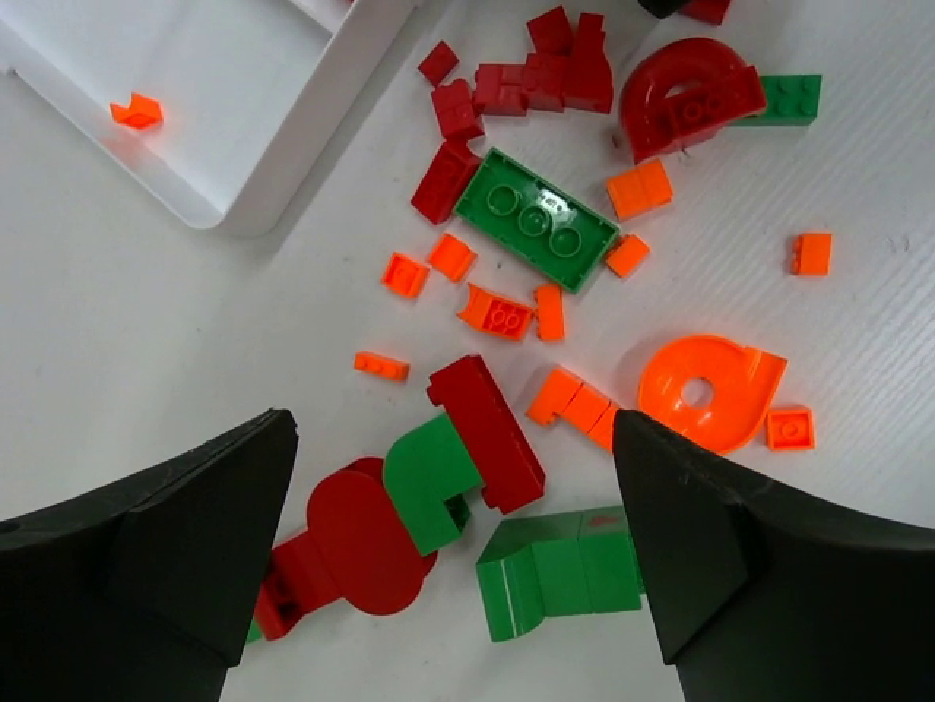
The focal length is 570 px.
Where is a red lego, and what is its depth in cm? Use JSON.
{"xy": [465, 388], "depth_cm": 22.8}
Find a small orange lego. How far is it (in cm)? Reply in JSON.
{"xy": [791, 424], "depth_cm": 22.0}
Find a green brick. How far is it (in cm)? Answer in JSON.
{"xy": [517, 208], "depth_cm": 24.1}
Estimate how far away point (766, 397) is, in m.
0.215
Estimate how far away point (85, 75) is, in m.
0.297
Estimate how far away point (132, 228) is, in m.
0.303
